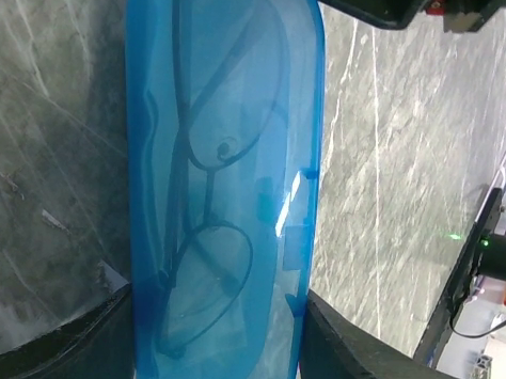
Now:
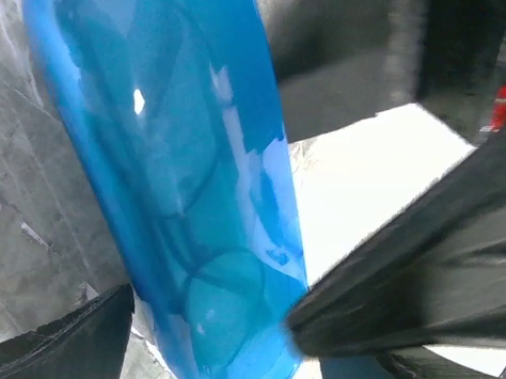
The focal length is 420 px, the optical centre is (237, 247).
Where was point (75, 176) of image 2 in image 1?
[83, 161]
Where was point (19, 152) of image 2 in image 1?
[33, 142]
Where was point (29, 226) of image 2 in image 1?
[49, 213]
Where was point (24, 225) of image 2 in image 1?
[44, 213]
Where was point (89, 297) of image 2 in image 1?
[106, 276]
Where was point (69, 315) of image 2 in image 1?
on the gripper
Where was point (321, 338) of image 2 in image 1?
on the gripper
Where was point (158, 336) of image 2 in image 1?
moved
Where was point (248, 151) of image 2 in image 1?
moved
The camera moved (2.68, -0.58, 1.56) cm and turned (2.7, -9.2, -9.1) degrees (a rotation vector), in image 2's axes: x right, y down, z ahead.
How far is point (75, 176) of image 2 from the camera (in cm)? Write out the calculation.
Same point in image 1: (83, 161)
Lens distortion: small
Without the rotation = (83, 161) rotated by (-2.7, 9.2, 9.1) degrees = (170, 168)
Parallax in x = 170 - 75 = 95 px
Pixels from centre = 170 - 237 = -67 px
Depth = (focal length * move right - pixels from centre * move ahead) / parallax = (420 * 2.68 - (-67) * 1.56) / 95 = (1125.6 - (-104.52)) / 95 = 1230.12 / 95 = 12.9 cm
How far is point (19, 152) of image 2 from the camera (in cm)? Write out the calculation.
Same point in image 1: (33, 142)
Lens distortion: small
Without the rotation = (33, 142) rotated by (-2.7, 9.2, 9.1) degrees = (128, 145)
Parallax in x = 128 - 19 = 109 px
Pixels from centre = 128 - 237 = -109 px
Depth = (focal length * move right - pixels from centre * move ahead) / parallax = (420 * 2.68 - (-109) * 1.56) / 109 = (1125.6 - (-170.04)) / 109 = 1295.64 / 109 = 11.9 cm
